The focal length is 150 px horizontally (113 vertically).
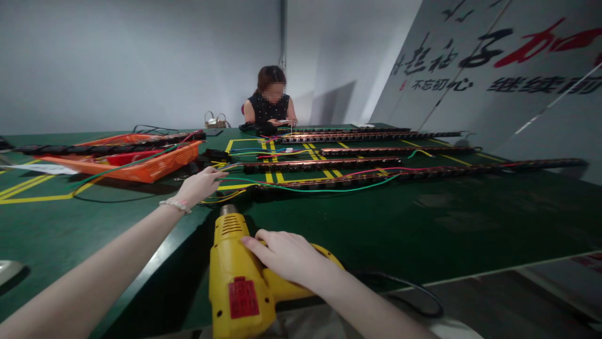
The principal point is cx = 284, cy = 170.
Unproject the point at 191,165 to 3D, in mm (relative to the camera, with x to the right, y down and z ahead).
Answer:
(-322, -21, 521)

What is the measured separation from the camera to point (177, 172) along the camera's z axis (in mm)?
528

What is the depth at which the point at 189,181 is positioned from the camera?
0.327 m

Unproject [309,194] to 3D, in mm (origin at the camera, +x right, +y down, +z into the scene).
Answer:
(67, 91, 412)

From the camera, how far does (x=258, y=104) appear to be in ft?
3.910

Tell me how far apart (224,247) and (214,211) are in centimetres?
16.8

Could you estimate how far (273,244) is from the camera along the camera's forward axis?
0.737 ft

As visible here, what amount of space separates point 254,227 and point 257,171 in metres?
0.265

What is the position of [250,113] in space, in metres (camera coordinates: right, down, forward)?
(-0.268, -0.590, 1.189)

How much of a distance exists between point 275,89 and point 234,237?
1.141m

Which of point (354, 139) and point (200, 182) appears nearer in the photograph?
point (200, 182)

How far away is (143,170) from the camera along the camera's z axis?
44.3 centimetres

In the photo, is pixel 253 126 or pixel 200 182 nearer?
pixel 200 182

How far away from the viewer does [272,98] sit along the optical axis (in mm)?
1033

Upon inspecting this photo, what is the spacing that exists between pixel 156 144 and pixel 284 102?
0.966 metres

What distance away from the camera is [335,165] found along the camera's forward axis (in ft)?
1.862

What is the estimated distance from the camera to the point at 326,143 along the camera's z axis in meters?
0.834

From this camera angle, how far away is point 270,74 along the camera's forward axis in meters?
0.921

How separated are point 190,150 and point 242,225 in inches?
18.91

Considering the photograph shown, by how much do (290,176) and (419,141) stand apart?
883mm
